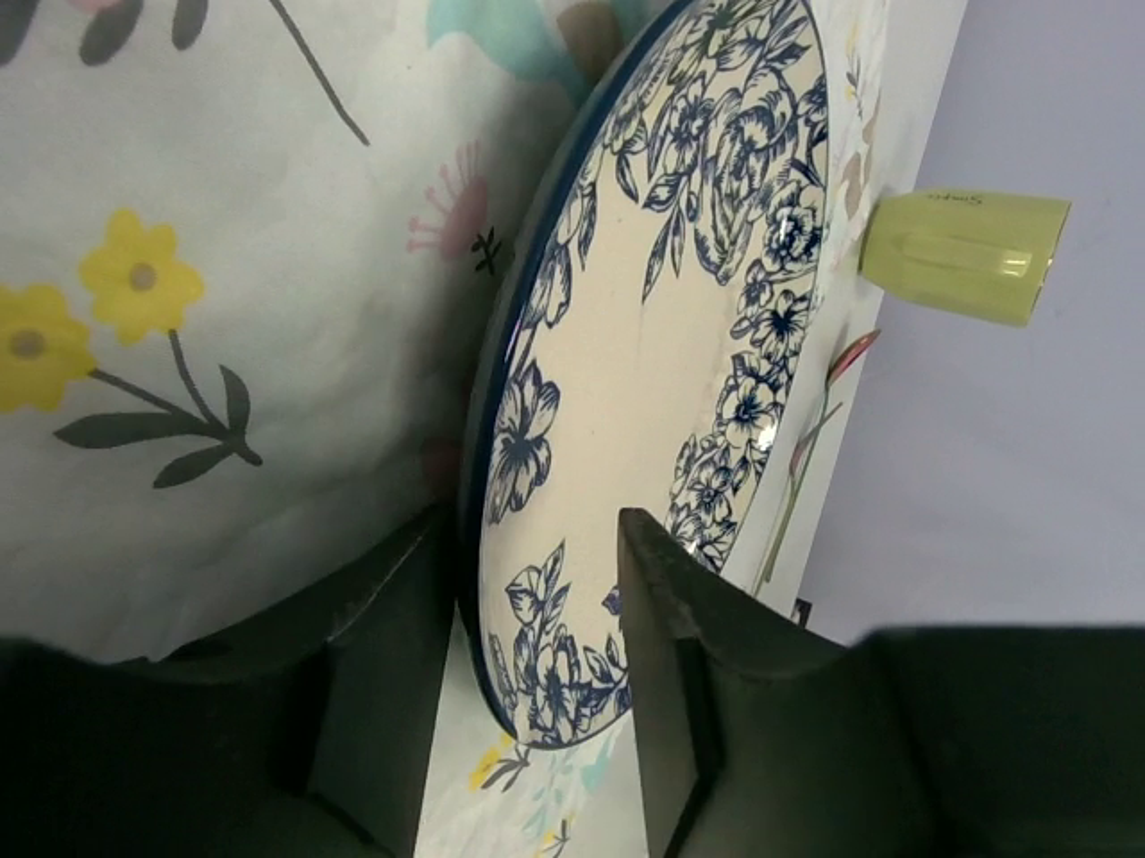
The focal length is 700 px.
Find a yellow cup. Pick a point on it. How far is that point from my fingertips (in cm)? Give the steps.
Where the fingertips would meet: at (539, 519), depth: about 14.9 cm
Yellow cup: at (963, 256), depth: about 43.9 cm
Forward = object depth - fingertip depth = 43.9 - 14.9 = 29.0 cm
Right of the fingertips: about 25.8 cm
Down from the fingertips: about -13.3 cm
Total distance = sqrt(forward^2 + right^2 + down^2) = sqrt(29.0^2 + 25.8^2 + (-13.3)^2) = 41.0 cm
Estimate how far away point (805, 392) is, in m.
0.462
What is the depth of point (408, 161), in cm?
11.1
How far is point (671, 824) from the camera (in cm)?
7.8
